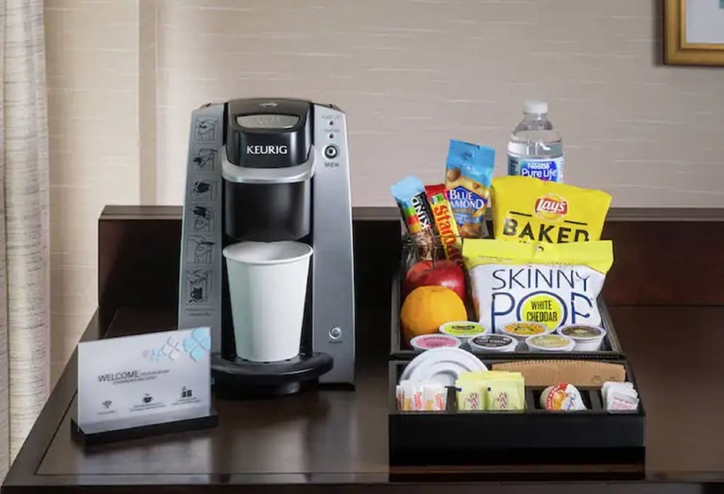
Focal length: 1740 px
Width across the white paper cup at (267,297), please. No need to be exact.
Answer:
About 7 centimeters.
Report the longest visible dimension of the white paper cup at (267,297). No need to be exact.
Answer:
About 12 centimeters.
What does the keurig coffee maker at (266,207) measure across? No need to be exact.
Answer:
About 17 centimeters.
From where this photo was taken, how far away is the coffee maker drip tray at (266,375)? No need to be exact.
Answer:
About 167 centimeters.
